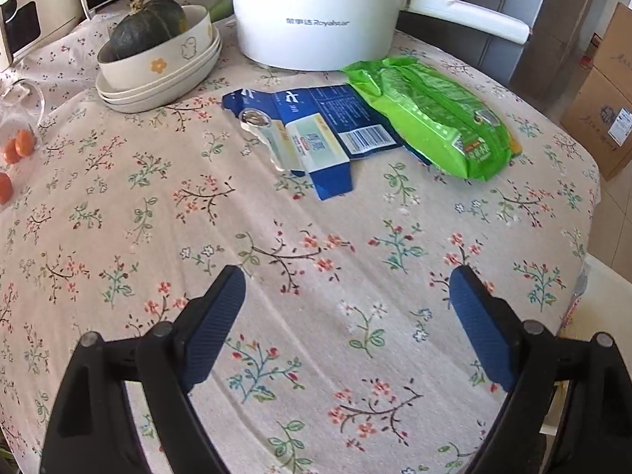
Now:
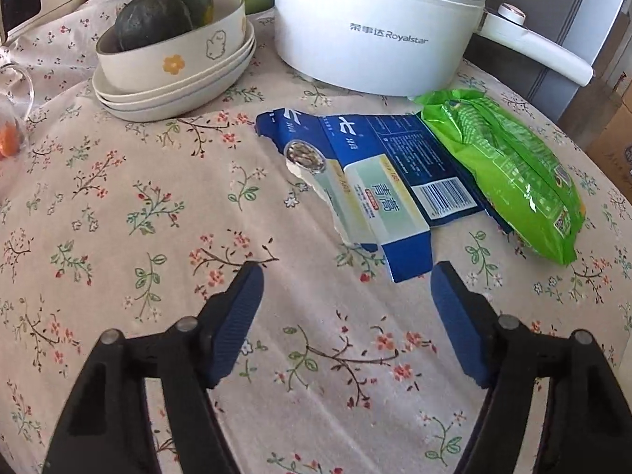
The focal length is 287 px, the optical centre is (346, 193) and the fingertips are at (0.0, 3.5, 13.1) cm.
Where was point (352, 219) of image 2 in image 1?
[287, 156]
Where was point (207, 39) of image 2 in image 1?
[182, 44]
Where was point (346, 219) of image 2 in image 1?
[281, 155]
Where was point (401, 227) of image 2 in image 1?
[325, 160]
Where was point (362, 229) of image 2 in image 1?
[294, 162]
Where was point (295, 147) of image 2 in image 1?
[247, 113]
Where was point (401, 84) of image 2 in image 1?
[333, 60]
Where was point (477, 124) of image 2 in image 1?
[395, 80]
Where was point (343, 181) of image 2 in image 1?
[283, 133]
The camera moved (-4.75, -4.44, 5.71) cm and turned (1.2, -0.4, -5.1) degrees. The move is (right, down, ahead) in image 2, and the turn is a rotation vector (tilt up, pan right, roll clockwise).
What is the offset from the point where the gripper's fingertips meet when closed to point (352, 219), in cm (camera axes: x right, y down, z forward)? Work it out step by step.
Same point in image 1: (287, 156)
Lens distortion: small
Corrected for the turn = (287, 156) rotated by (-1.2, 0.4, 5.1) degrees = (292, 157)
Parallax in y = 157 - 219 = -62 px
Pixels from centre = 157 - 193 = -36 px
Depth = (focal length * move down - pixels from centre * move ahead) / parallax = (287 * (-4.44) - (-36) * 5.71) / (-62) = (-1274.28 - (-205.56)) / (-62) = -1068.72 / (-62) = 17.2 cm
Right of the camera = (x - centre x) * depth / focal length = (352 - 346) * 17.2 / 287 = 0.4 cm
Down from the camera = (y - centre y) * depth / focal length = (219 - 193) * 17.2 / 287 = 1.6 cm
From the fingertips = (right, down, depth) - fingertips = (0.4, 1.6, 17.2) - (0.0, 3.5, 13.1) = (0.4, -1.9, 4.1) cm
If I closed now, would that point be between the fingertips? no
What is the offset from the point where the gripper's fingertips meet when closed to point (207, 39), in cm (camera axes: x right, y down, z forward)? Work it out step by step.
Same point in image 1: (182, 44)
Lens distortion: too large to triangulate
Depth ~ 18.0 cm
Right of the camera ~ -10.7 cm
Down from the camera ~ -11.9 cm
From the fingertips = (right, down, depth) - fingertips = (-10.7, -11.9, 18.0) - (0.0, 3.5, 13.1) = (-10.7, -15.4, 4.9) cm
If I closed now, would that point be between the fingertips? no
